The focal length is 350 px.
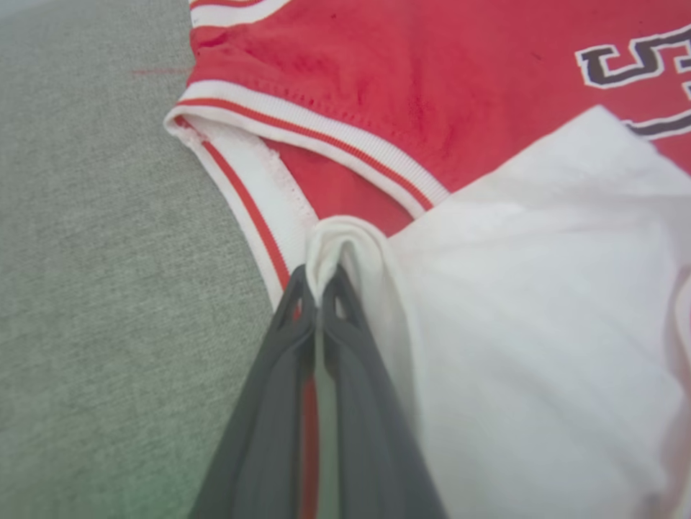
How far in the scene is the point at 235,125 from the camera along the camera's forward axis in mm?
125

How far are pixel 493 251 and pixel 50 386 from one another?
135 millimetres

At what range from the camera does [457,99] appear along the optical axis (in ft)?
0.416

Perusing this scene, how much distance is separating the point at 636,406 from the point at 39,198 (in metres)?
0.199

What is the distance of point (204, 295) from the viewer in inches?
4.23

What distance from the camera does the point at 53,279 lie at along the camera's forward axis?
112mm

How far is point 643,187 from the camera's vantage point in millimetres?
111

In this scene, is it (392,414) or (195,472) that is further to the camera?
(195,472)

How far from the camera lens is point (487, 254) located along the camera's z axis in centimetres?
10.2

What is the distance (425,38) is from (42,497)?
0.648 ft

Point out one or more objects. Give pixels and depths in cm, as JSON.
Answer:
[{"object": "garment", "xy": [524, 302], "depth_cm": 9.6}]

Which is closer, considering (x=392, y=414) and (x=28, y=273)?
(x=392, y=414)

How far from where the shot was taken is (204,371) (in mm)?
100

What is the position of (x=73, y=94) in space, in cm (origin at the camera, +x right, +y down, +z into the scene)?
(-12.1, -7.3, 14.7)

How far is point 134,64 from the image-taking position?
152 millimetres

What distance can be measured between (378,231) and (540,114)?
77 millimetres

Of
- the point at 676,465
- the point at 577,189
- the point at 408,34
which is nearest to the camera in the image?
the point at 676,465

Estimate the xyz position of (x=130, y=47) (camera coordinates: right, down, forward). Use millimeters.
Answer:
(-102, -100, 157)
